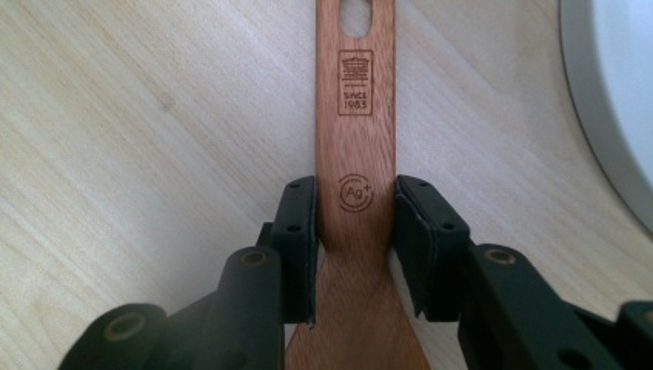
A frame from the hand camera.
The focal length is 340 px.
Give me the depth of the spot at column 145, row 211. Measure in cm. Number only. 11.3
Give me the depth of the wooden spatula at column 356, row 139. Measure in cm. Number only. 8.7
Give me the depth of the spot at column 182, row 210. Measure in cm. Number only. 11.3
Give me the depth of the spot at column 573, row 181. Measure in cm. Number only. 10.9
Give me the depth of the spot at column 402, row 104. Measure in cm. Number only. 11.1
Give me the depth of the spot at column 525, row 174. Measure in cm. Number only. 11.0
